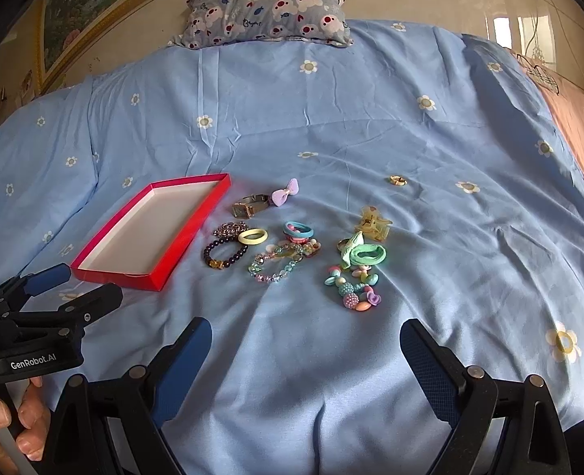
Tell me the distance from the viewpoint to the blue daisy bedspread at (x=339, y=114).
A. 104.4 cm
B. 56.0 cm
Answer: B. 56.0 cm
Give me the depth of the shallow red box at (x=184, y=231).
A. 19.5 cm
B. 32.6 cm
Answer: B. 32.6 cm
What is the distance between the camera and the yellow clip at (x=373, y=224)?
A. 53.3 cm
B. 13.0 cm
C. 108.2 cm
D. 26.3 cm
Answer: D. 26.3 cm
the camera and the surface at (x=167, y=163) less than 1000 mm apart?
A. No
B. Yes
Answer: B. Yes
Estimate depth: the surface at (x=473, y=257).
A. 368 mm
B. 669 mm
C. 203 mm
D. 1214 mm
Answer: C. 203 mm
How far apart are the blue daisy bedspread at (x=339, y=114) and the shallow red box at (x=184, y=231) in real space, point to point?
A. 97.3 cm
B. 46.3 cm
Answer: B. 46.3 cm
